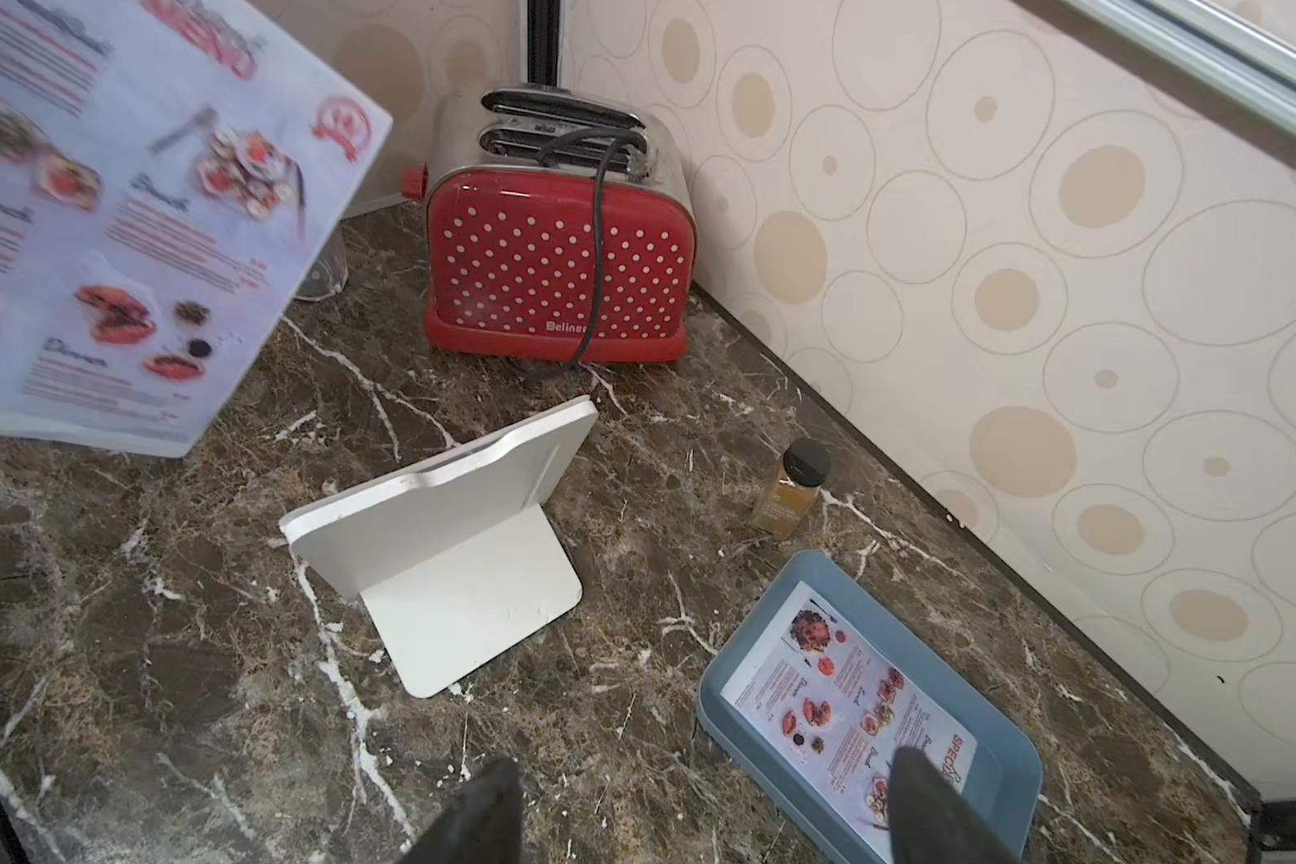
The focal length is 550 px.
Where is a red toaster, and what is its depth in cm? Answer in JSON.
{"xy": [506, 187], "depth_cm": 45.8}
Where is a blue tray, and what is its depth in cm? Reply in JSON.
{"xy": [1004, 769], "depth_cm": 49.6}
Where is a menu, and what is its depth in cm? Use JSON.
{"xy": [144, 149], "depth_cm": 21.2}
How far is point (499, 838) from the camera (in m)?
0.084
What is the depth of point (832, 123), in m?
0.565
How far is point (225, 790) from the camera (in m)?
0.356
